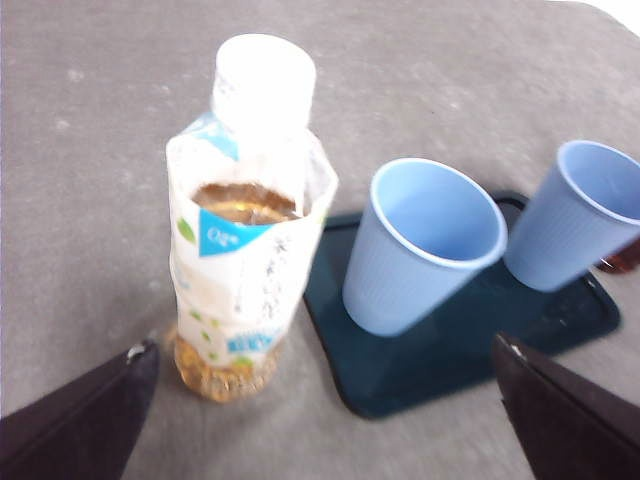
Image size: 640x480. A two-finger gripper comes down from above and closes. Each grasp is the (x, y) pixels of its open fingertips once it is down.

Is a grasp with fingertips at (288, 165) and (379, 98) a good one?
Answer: No

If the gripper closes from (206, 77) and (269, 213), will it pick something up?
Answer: Yes

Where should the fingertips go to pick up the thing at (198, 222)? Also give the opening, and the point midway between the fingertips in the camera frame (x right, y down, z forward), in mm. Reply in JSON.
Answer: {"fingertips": [[132, 153], [357, 137]], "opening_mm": 80, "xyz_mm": [-25, -34, 159]}

